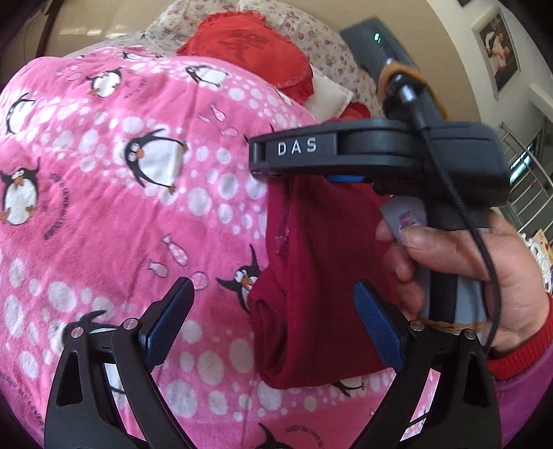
> In this image, is the surface at column 186, row 87 over 10 cm away from the camera?
Yep.
> The surface at column 160, row 261 farther than the surface at column 356, row 155 by?
Approx. 4 cm.
> What's the depth to the surface at column 339, row 66?
Approx. 65 cm.
> What's the distance from my viewpoint to the surface at column 297, row 399?
Approx. 12 cm.
> What is the distance between the surface at column 297, row 399 and the surface at column 339, row 66, measured point to point?
Approx. 97 cm.
> Where along the depth axis is the surface at column 147, row 240, counting from the camera?
Approx. 12 cm.
> How far does the camera sit from the surface at column 231, row 331?
Approx. 13 cm.
